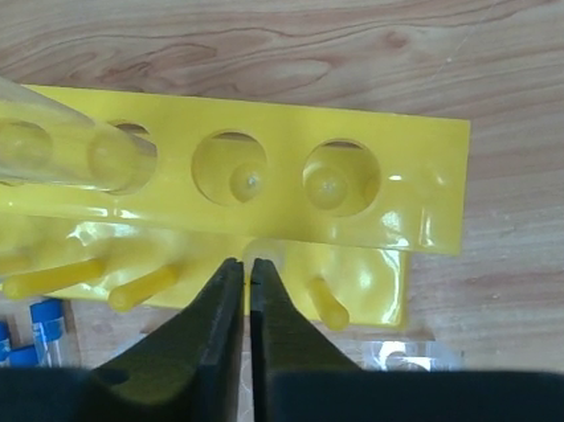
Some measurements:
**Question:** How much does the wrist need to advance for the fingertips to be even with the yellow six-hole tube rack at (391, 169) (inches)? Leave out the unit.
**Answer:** 1.1

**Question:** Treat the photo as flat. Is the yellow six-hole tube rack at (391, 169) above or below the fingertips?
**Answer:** above

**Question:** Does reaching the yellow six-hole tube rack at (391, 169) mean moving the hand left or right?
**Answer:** right

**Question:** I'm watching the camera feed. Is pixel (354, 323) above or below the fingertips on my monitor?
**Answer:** below

